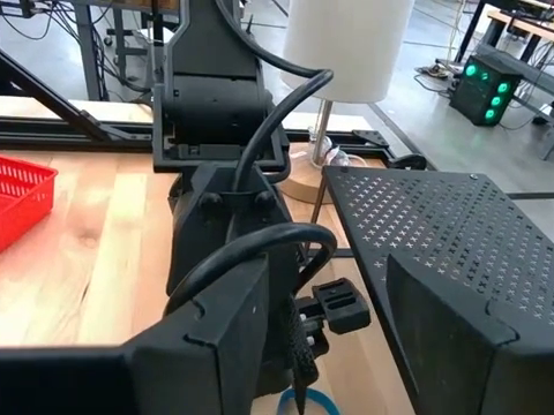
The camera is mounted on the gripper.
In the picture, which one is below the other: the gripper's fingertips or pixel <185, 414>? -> Pixel <185, 414> appears below the gripper's fingertips in the picture.
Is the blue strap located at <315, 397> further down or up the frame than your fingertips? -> In the frame, the blue strap located at <315, 397> appears further down.
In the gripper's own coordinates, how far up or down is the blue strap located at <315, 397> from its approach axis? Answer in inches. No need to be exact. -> Move the gripper 9 in down.
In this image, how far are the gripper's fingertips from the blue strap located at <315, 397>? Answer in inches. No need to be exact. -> 11 in away.
